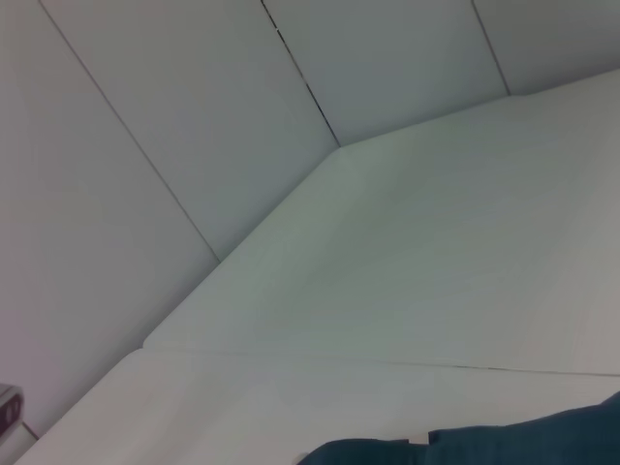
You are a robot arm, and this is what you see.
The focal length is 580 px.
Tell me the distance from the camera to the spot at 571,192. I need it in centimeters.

62.2

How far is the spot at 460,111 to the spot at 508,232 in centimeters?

45.0

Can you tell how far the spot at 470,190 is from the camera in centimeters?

74.7

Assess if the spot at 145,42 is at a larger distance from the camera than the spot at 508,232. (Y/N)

Y

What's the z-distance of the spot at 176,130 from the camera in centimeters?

99.3

